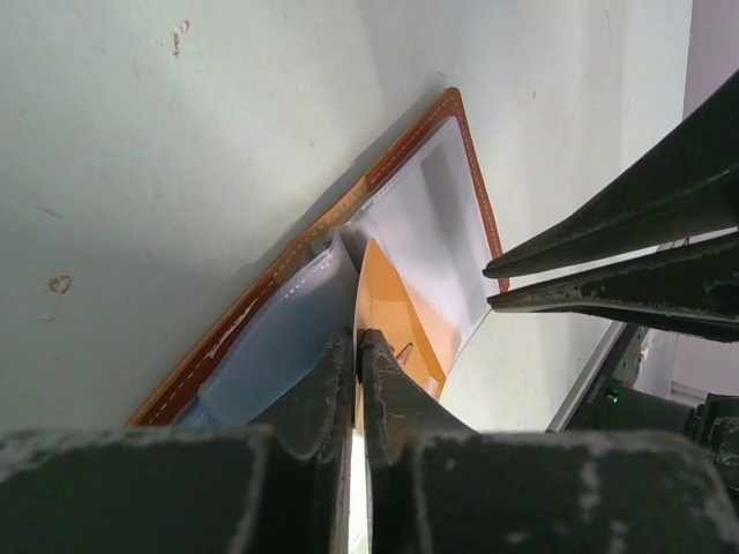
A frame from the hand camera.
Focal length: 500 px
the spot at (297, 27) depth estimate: 128 mm
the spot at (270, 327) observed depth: 132 mm
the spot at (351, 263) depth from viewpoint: 150 mm
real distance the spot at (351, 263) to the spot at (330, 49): 61 mm
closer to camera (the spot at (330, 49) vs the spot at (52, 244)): The spot at (52, 244)
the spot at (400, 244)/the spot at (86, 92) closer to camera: The spot at (86, 92)
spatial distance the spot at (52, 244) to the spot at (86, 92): 30 mm
